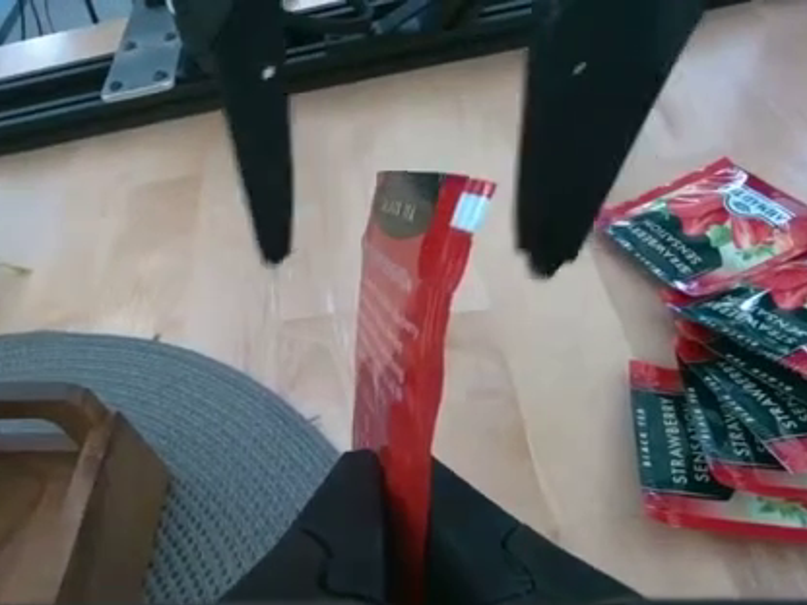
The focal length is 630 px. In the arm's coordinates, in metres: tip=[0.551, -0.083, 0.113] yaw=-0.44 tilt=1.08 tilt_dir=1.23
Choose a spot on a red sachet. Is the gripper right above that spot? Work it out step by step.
Red sachet: pixel (410, 318)
Where the gripper would land: (377, 464)
Offset right in the image ~ 0.008 m
Offset up in the image ~ -0.002 m
Image right, in the arm's axes = (cos(yaw), sin(yaw)) = (cos(-0.44), sin(-0.44)) = (0.905, -0.426)
Image up, in the arm's axes = (-sin(yaw), cos(yaw)) = (0.426, 0.905)
Move = offset right * image right + offset up * image up = 0.008 * (0.905, -0.426) + (-0.002) * (0.426, 0.905) = (0.006, -0.005) m
Goal = tip + move = (0.551, -0.083) + (0.006, -0.005) = (0.557, -0.088) m
Length of the move = sqrt(0.006**2 + (-0.005)**2) = 0.008 m
Lined up (within 0.02 m)? 0.008 < 0.02, so yes
